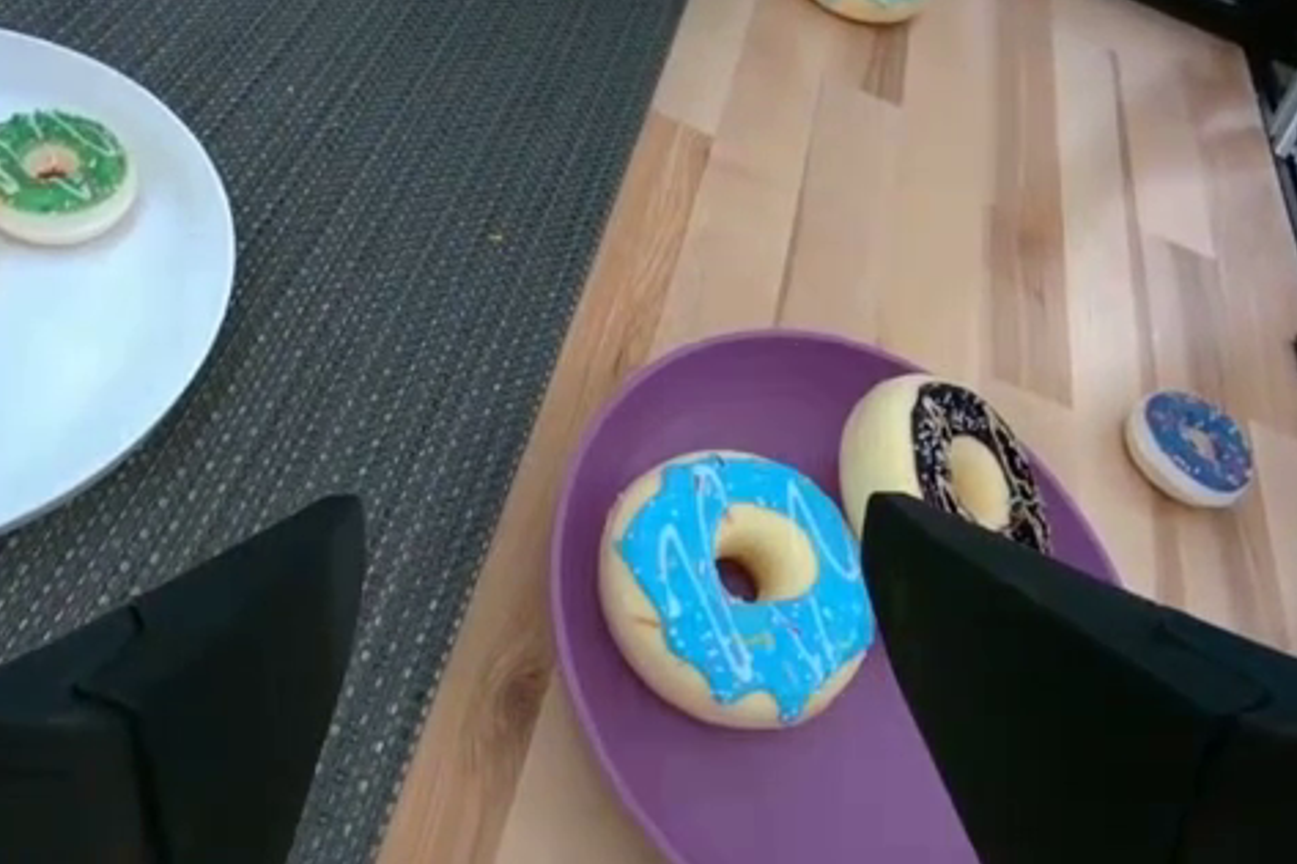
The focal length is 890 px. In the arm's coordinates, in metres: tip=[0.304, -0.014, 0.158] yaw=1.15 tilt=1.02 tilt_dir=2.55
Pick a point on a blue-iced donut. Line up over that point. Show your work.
Blue-iced donut: at (733, 585)
Going straight down, the gripper lands at: (420, 810)
Gap right in the picture: about 0.085 m
Gap up in the picture: about 0.063 m
Picture right, in the arm's axes = (cos(yaw), sin(yaw)) = (cos(1.15), sin(1.15)) = (0.408, 0.913)
Picture up, in the arm's axes = (-sin(yaw), cos(yaw)) = (-0.913, 0.408)
Move = gap right * picture right + gap up * picture up = 0.085 * (0.408, 0.913) + 0.063 * (-0.913, 0.408) = (-0.023, 0.103) m
Target = tip + move = (0.304, -0.014) + (-0.023, 0.103) = (0.281, 0.089) m
Length of the move = sqrt((-0.023)^2 + 0.103^2) = 0.106 m
Lined up before moving (within 0.02 m)? 0.106 >= 0.02, so no
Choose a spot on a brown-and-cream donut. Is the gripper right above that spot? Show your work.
Brown-and-cream donut: at (952, 462)
Going straight down, the gripper lands at: (420, 810)
Gap right in the picture: about 0.147 m
Gap up in the picture: about 0.097 m
Picture right, in the arm's axes = (cos(yaw), sin(yaw)) = (cos(1.15), sin(1.15)) = (0.408, 0.913)
Picture up, in the arm's axes = (-sin(yaw), cos(yaw)) = (-0.913, 0.408)
Move = gap right * picture right + gap up * picture up = 0.147 * (0.408, 0.913) + 0.097 * (-0.913, 0.408) = (-0.029, 0.174) m
Target = tip + move = (0.304, -0.014) + (-0.029, 0.174) = (0.275, 0.160) m
Length of the move = sqrt((-0.029)^2 + 0.174^2) = 0.176 m
Lined up (within 0.02 m)? 0.176 >= 0.02, so no
